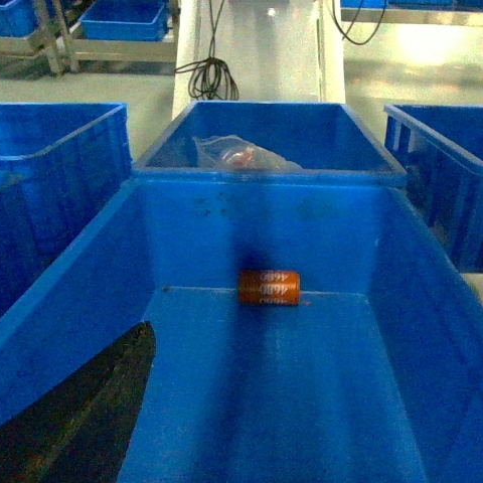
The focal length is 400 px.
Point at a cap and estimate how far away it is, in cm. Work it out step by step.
Pixel: (270, 287)
Endpoints: (237, 287), (300, 287)
Apparent size = 300 − 237 = 63 px
Actual size ≈ 7.9 cm
Depth = focal length × actual size / apparent size = 400 × 7.9 / 63 = 50.2 cm
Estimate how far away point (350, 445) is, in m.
0.365
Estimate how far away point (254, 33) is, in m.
1.044
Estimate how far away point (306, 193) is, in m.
0.488
